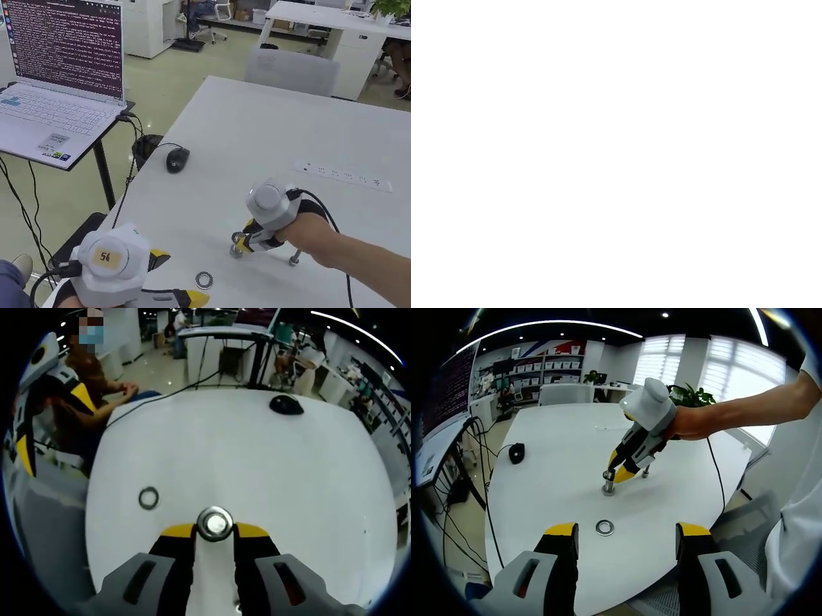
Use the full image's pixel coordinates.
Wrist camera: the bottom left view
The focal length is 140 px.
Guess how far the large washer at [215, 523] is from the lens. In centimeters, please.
12.4 cm
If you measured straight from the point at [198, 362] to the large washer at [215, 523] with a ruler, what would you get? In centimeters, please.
200.3 cm
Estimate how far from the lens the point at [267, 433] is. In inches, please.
10.0 in
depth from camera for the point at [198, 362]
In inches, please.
58.3 in
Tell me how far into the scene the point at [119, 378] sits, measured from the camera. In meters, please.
2.283 m
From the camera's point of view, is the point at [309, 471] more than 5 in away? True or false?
True
